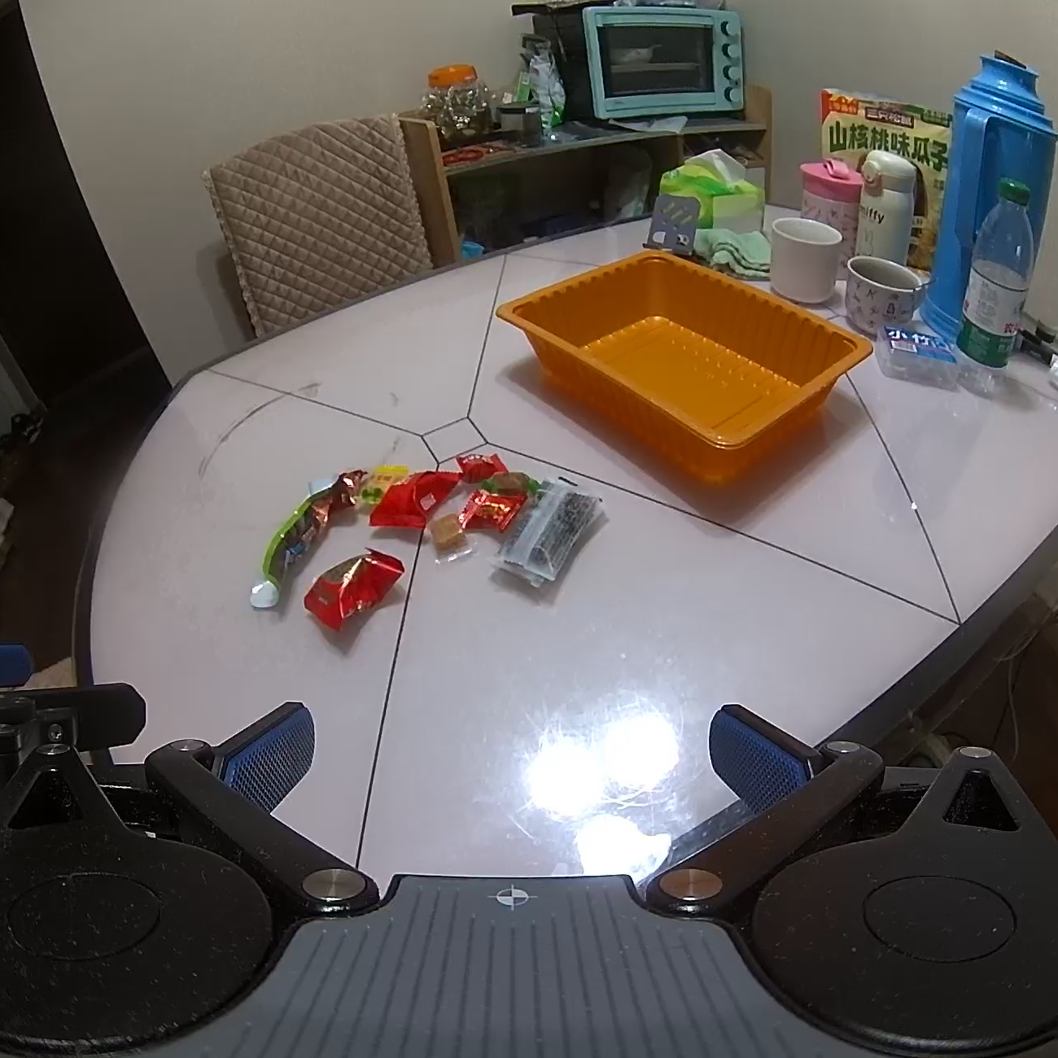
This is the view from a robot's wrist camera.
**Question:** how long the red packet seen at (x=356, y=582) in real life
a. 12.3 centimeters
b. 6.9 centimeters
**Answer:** b. 6.9 centimeters

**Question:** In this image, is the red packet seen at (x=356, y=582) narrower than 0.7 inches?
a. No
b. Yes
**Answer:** a. No

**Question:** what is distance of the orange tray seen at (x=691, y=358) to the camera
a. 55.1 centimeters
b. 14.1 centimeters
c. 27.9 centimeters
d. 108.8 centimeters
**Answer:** a. 55.1 centimeters

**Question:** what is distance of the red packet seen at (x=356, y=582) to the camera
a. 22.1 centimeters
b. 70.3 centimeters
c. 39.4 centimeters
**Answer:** c. 39.4 centimeters

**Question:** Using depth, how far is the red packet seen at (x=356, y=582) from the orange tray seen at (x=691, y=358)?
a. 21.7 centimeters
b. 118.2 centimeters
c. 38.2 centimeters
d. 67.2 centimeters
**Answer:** c. 38.2 centimeters

